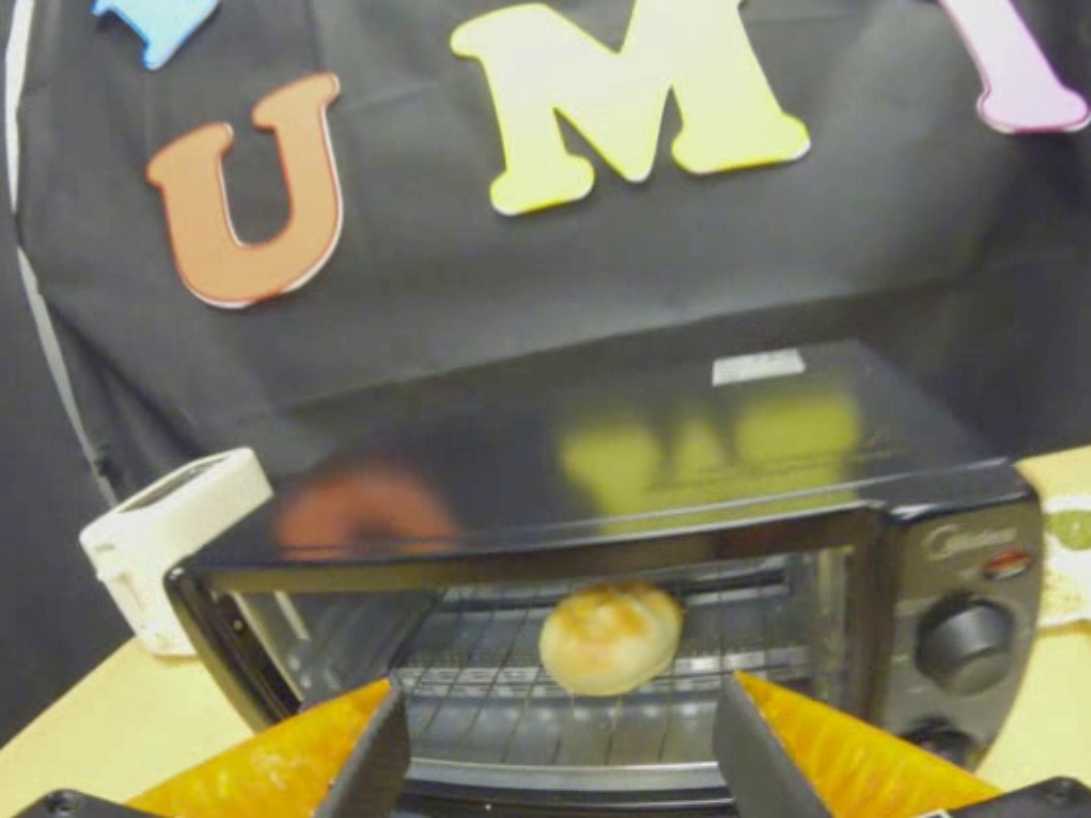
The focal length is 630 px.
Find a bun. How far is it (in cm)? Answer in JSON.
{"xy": [611, 627], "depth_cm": 29.7}
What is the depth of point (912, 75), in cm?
50.5
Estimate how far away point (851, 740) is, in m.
0.106
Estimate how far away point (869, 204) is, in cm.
57.5
